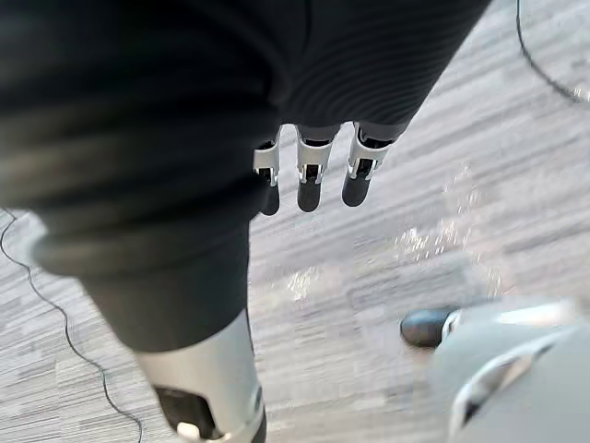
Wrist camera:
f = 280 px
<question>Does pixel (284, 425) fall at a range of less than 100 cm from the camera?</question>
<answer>yes</answer>
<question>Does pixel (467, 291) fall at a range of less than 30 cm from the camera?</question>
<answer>no</answer>
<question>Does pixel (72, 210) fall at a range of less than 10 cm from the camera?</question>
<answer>yes</answer>
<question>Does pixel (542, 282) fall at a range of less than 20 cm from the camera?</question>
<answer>no</answer>
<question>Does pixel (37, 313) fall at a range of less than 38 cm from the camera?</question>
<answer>no</answer>
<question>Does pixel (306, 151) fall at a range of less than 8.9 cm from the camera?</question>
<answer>no</answer>
